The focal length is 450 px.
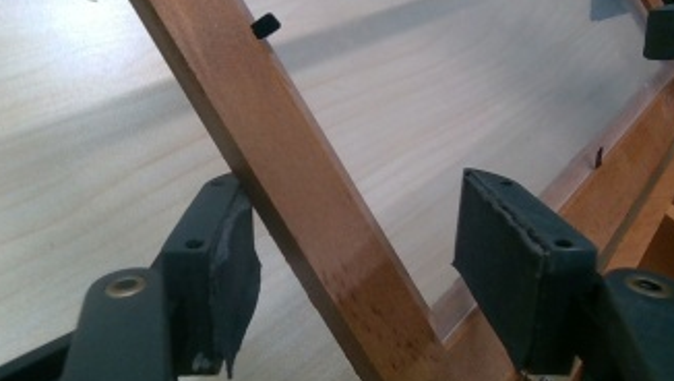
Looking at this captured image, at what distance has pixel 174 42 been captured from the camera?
0.276 feet

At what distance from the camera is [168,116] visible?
184mm

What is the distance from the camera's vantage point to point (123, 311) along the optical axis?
2.40 inches

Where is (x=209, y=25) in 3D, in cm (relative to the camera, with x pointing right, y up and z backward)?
(-2.6, 3.3, -8.8)

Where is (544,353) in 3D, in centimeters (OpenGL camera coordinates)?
(3.3, -2.6, -7.3)

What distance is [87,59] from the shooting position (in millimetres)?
188

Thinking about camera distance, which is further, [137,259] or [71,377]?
[137,259]

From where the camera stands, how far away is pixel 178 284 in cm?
7.0

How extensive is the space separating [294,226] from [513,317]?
0.04 m

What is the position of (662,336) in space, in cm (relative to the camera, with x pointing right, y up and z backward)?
(4.0, -1.8, -5.8)

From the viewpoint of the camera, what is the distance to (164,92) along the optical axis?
19.1cm

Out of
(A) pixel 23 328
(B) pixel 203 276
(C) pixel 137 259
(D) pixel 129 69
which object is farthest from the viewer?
(D) pixel 129 69

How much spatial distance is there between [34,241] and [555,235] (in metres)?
0.15

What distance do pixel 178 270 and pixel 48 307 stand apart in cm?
8.9

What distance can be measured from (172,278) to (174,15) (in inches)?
2.00

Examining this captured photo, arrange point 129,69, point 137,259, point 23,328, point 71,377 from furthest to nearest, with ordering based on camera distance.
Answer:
1. point 129,69
2. point 137,259
3. point 23,328
4. point 71,377

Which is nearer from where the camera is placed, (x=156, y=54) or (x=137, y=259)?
(x=137, y=259)

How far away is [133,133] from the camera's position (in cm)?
17.4

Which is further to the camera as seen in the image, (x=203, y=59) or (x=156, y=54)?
(x=156, y=54)

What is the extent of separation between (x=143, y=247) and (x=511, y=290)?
11.8 cm

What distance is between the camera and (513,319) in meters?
0.08

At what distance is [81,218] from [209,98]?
9.2 centimetres

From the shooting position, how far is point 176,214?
0.16 m
